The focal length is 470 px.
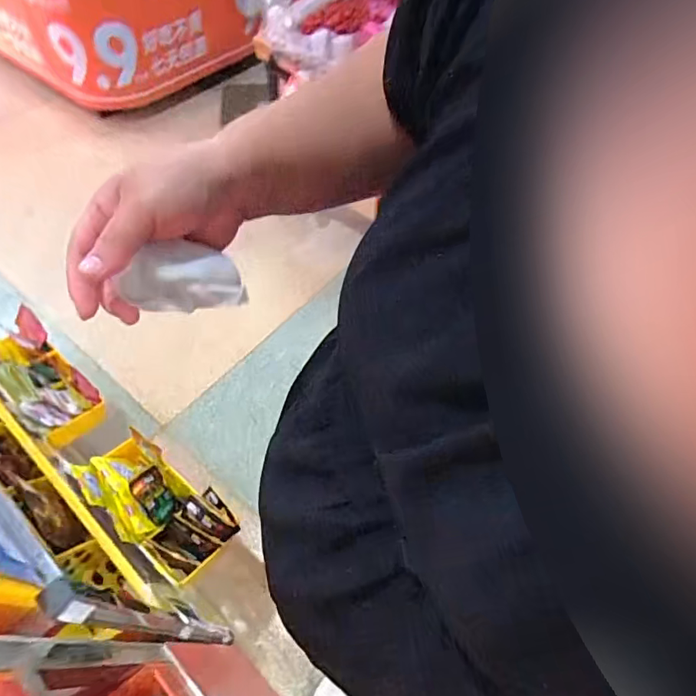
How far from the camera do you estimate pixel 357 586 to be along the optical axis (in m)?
0.327

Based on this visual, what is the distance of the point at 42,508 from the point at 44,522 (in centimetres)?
2.7

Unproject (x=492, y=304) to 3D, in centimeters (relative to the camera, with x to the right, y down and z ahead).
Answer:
(8.7, -2.6, 28.4)

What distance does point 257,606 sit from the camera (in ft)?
4.146

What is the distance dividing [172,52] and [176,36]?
0.074 m

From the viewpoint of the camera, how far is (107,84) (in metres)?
2.348

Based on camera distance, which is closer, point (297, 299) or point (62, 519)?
point (62, 519)

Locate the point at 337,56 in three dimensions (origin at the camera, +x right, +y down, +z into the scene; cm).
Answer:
(-3.1, -88.2, 142.5)

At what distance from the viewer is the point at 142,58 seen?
229.5 cm

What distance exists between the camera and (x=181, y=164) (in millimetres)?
326

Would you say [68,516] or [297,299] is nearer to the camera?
[68,516]

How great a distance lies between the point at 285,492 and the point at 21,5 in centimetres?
271.2

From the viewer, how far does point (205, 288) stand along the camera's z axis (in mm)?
330

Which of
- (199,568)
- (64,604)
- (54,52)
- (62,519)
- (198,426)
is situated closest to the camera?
(64,604)

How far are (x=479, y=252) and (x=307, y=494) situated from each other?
212mm

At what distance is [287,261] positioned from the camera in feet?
5.242

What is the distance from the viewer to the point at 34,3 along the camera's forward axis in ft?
6.544

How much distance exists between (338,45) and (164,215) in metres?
1.358

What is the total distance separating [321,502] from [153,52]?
271.7 centimetres

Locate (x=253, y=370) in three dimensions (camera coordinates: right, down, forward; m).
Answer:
(-0.317, 0.075, 1.589)

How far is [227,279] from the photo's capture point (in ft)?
1.093

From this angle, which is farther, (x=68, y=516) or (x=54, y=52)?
(x=54, y=52)

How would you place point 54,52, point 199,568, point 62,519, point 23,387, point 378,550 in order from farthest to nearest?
point 54,52 → point 23,387 → point 199,568 → point 62,519 → point 378,550
